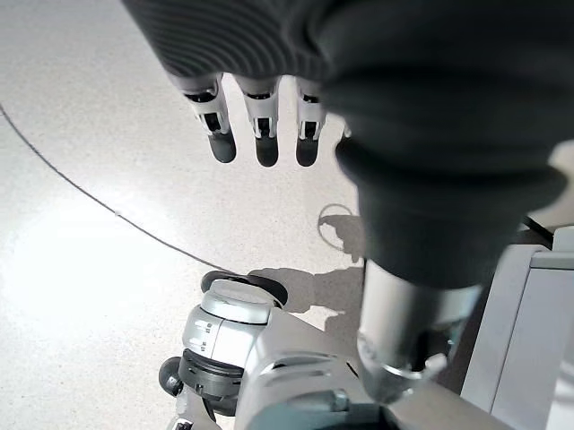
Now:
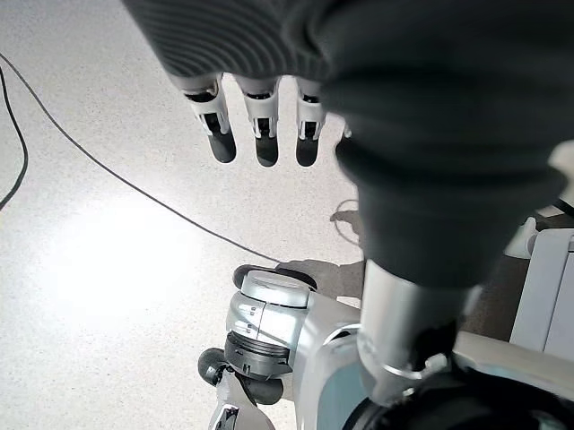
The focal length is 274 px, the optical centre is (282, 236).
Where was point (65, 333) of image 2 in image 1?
[16, 338]
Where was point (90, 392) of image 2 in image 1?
[41, 402]
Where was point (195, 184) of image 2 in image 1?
[165, 185]
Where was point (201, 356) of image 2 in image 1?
[163, 366]
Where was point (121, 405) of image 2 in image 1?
[74, 415]
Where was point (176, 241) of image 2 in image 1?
[141, 244]
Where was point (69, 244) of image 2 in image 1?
[25, 243]
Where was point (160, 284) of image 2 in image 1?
[123, 288]
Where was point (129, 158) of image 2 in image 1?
[95, 155]
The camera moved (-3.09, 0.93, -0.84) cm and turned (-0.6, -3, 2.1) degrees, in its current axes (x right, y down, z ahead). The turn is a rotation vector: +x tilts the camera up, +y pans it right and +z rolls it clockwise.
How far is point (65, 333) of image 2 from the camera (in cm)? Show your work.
Same point in image 1: (16, 338)
Lens distortion: too large to triangulate
Estimated depth ~ 58.3 cm
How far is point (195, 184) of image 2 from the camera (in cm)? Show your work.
Same point in image 1: (165, 185)
Lens distortion: small
With the camera's turn undone = (165, 185) rotated by (0.6, 3, -2.1) degrees = (180, 187)
Parallax in x = 180 - 195 = -15 px
Pixels from centre = 180 - 282 = -102 px
Depth = (focal length * move right - pixels from centre * move ahead) / parallax = (274 * (-3.09) - (-102) * (-0.84)) / (-15) = (-846.66 - 85.68) / (-15) = -932.34 / (-15) = 62.2 cm
